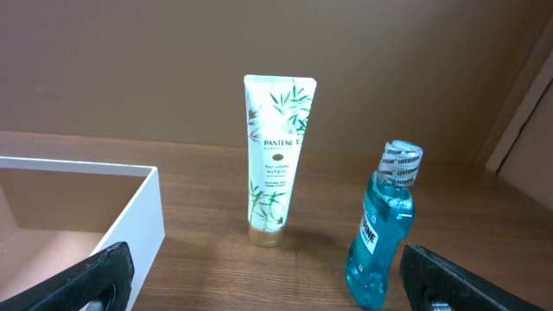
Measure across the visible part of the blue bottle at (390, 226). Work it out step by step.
True span: about 4.6 cm
Opposite edges: (362, 219), (408, 231)
Span in pixels = sqrt((408 - 362)^2 + (231 - 219)^2) = 48 px
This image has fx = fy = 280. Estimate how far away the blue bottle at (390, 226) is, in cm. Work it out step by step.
Depth = focal length * true span / span in pixels = 280 * 4.6 / 48 = 26.8 cm
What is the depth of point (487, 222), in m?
0.451
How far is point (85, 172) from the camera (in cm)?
31.8
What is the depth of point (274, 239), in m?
0.358
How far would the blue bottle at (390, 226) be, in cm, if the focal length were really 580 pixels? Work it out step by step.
Depth = focal length * true span / span in pixels = 580 * 4.6 / 48 = 55.6 cm
